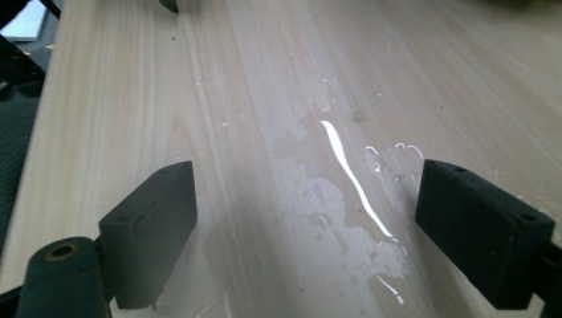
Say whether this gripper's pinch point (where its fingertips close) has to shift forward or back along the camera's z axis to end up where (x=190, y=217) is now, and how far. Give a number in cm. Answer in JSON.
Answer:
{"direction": "back", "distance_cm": 2.0}

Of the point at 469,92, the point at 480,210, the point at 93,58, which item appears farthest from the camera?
the point at 93,58

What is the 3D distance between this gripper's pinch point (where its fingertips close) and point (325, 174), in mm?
9

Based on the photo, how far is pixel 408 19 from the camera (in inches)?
6.02

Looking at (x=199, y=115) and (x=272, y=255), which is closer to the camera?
(x=272, y=255)

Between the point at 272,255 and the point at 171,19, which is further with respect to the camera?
the point at 171,19

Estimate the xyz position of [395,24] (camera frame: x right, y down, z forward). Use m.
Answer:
(0.061, -0.071, 0.152)

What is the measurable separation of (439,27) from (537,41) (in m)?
0.043

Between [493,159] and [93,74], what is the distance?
19.5 cm

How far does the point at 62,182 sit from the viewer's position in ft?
0.409

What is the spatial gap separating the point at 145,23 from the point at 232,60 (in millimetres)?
70

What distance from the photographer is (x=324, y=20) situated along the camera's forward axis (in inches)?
6.27

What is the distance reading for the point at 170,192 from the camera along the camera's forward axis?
0.246ft

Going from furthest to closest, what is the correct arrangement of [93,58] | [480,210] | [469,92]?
1. [93,58]
2. [469,92]
3. [480,210]

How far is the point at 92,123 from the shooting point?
5.49 inches

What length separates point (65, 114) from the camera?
0.473ft

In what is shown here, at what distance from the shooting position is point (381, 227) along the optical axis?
10.1 centimetres

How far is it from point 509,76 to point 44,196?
0.210 meters

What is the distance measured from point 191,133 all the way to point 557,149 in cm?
14.7

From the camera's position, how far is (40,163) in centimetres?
13.1

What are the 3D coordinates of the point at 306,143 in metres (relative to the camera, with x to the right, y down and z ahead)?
(0.011, -0.006, 0.121)

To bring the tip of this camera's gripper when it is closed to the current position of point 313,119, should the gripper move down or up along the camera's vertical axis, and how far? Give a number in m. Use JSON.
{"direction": "up", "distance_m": 0.024}

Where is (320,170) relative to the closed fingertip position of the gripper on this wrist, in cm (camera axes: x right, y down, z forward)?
(0.7, -0.2, 0.2)

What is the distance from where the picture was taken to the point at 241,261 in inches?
3.96

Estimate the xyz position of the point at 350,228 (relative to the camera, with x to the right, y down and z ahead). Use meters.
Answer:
(0.025, 0.025, 0.102)

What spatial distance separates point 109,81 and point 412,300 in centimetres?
17.0

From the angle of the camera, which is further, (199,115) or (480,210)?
(199,115)
